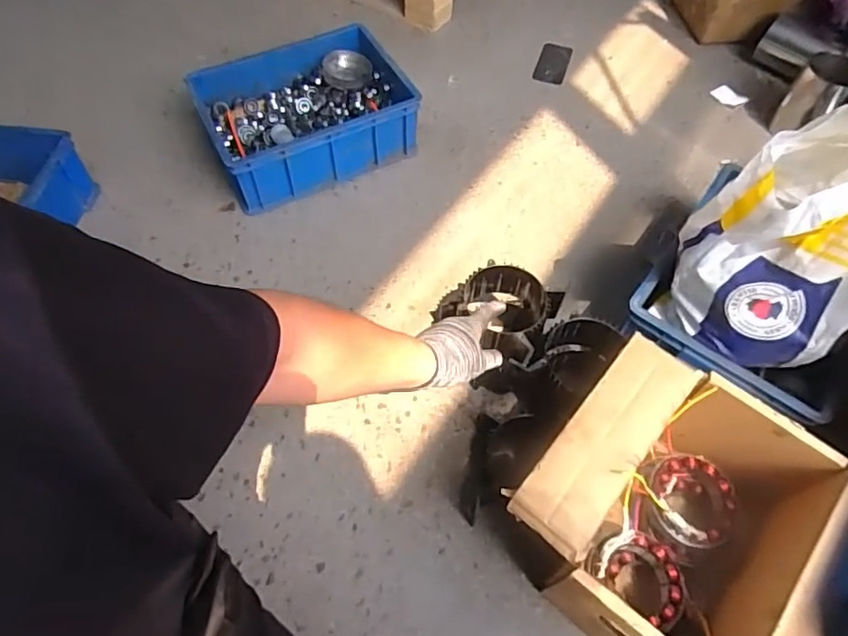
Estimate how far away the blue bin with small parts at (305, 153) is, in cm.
118.6
